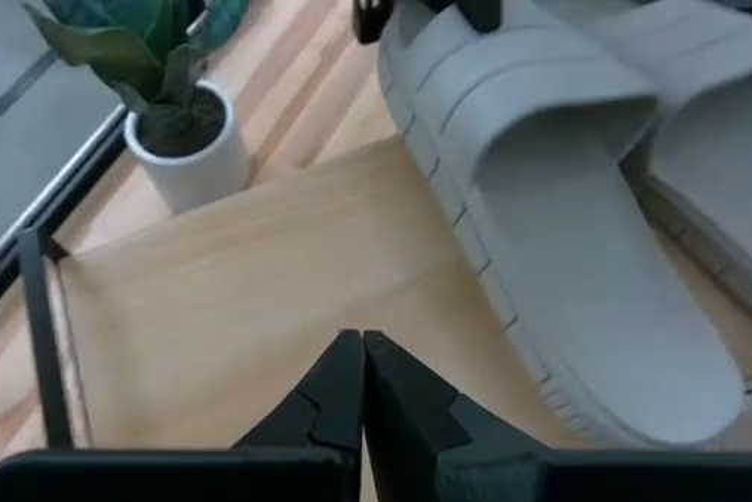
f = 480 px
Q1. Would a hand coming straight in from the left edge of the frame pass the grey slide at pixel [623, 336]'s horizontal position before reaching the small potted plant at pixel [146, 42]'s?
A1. no

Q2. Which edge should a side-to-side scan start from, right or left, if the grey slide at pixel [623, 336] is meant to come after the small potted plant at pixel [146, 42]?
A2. left

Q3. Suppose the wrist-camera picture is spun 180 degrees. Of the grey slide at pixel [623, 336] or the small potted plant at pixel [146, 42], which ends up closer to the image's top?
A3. the grey slide

